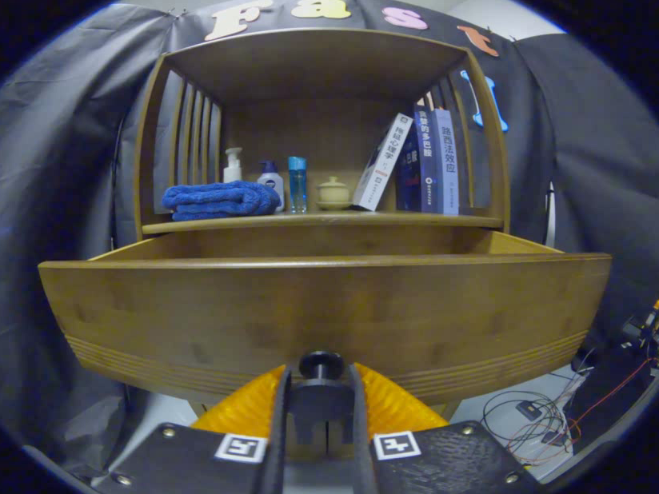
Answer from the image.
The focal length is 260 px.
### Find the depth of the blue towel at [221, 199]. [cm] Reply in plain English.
About 36.0 centimetres from the camera.

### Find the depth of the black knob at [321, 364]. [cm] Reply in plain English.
About 13.2 centimetres from the camera.

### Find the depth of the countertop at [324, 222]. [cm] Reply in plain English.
About 31.6 centimetres from the camera.

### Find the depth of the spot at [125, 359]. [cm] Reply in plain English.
About 14.3 centimetres from the camera.

